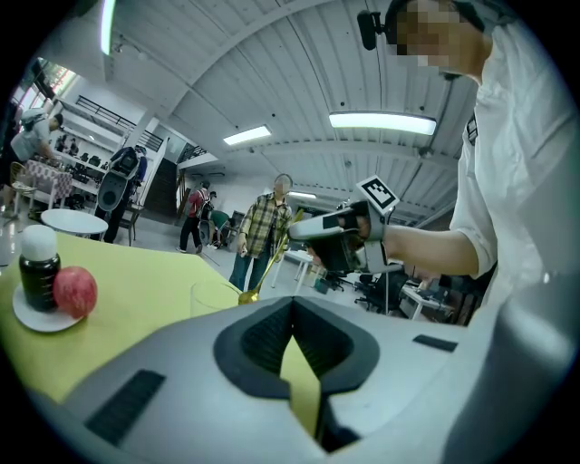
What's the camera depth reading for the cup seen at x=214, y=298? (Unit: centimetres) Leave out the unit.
17
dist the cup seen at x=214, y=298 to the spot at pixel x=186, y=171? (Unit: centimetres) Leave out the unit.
621
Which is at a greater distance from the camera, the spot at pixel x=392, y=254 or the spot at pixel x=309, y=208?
spot at pixel x=309, y=208
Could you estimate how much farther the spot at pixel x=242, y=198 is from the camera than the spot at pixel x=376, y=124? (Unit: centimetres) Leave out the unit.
273
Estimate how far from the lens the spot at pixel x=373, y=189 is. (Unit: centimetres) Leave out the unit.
20
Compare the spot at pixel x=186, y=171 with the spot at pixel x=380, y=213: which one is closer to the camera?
spot at pixel x=380, y=213
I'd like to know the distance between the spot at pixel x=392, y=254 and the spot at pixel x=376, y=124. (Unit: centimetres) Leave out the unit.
150
